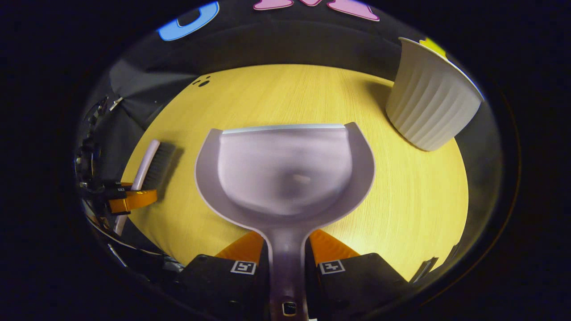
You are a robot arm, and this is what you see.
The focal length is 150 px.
Now determine: the surface at (301, 207) or the surface at (372, 141), which is farther from the camera?
surface at (372, 141)

How far away from the viewer does the surface at (391, 177) sit? Use mm.
190

Now find how far the surface at (287, 126) is from the surface at (301, 207). Use mm.
117

the depth at the surface at (289, 190)? Use mm.
172

please estimate depth for the surface at (287, 126)
Use mm.
183

